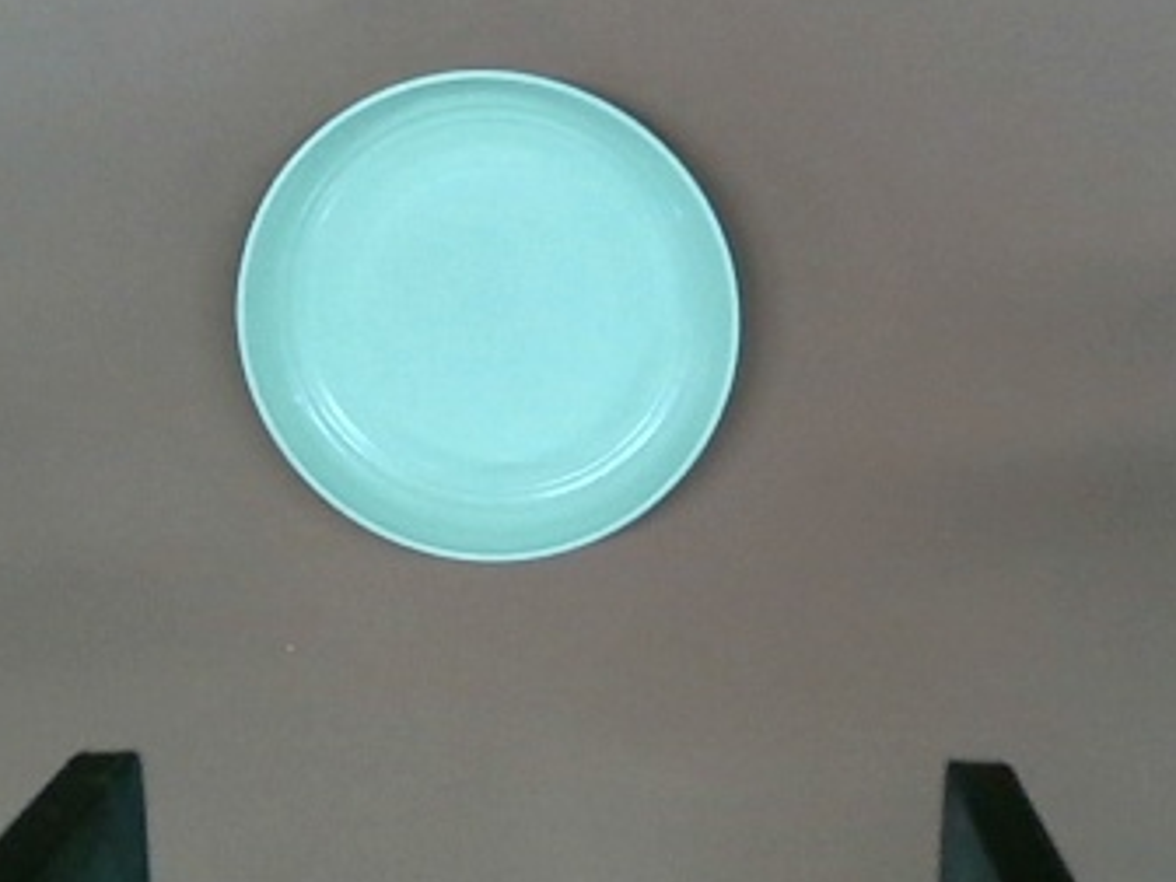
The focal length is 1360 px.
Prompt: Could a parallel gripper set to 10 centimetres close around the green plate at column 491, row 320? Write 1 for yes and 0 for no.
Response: 0

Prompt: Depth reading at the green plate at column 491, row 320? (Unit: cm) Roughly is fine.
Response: 55 centimetres

